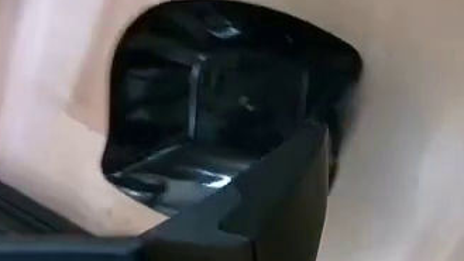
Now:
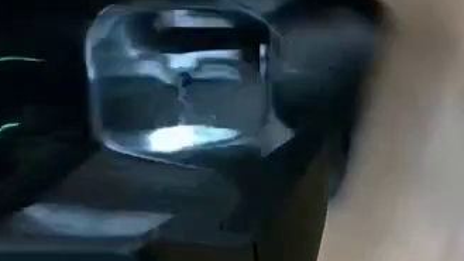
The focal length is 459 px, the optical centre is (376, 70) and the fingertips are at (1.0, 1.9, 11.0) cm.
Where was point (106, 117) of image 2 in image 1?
[197, 117]
